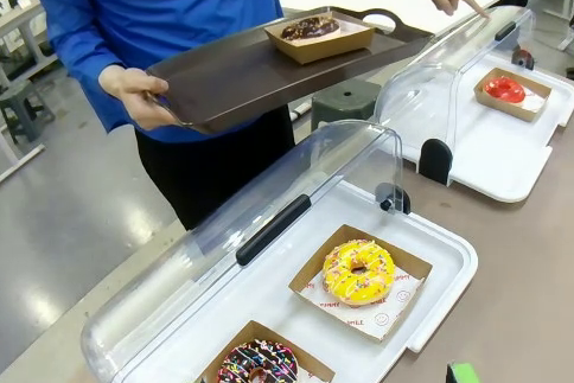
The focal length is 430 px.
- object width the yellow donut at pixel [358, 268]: 9.1 centimeters
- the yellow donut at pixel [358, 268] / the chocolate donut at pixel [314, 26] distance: 37.9 centimeters
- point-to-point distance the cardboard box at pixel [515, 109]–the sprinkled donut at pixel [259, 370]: 68.0 centimeters
